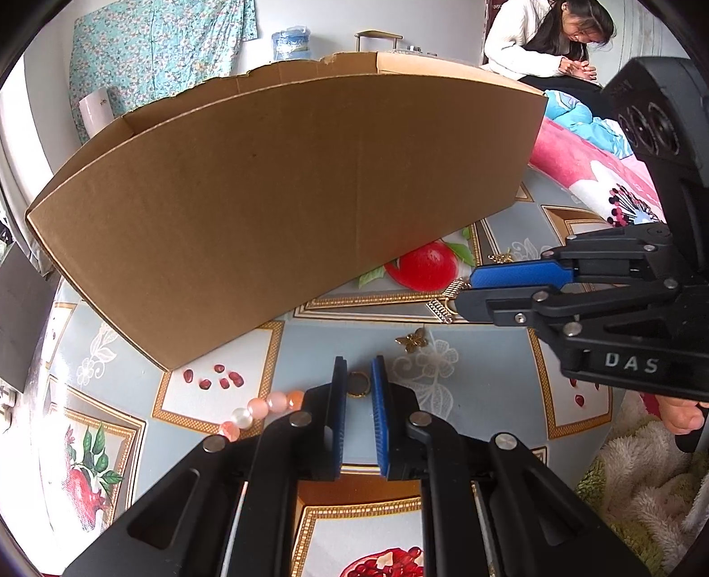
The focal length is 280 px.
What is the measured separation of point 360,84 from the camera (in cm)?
7.7

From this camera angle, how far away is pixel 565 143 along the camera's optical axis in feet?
0.989

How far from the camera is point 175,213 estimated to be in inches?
2.97

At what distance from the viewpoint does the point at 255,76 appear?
0.210 meters

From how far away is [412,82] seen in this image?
0.084m

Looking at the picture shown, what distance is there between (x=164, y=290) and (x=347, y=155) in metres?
0.091

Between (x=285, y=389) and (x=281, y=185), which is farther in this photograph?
(x=285, y=389)

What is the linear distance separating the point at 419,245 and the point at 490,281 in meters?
0.055

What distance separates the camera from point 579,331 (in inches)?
2.71

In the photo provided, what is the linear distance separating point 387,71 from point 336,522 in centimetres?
40.1

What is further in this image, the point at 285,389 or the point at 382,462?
the point at 285,389

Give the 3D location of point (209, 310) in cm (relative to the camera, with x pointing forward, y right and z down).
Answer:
(11.5, -6.7, 1.0)

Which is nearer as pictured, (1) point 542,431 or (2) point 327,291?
(1) point 542,431

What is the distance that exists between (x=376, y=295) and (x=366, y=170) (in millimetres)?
74

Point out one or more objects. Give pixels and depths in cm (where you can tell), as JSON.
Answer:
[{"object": "cardboard box", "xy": [286, 200], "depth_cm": 10.0}, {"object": "bead string", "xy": [264, 409]}, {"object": "small ring", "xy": [358, 384]}, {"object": "table", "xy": [480, 402], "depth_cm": 11.7}]

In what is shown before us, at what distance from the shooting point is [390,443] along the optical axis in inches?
2.78

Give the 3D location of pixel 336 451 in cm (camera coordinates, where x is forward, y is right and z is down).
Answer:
(7.2, -0.6, 4.9)

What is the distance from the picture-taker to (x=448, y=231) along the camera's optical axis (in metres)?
0.188
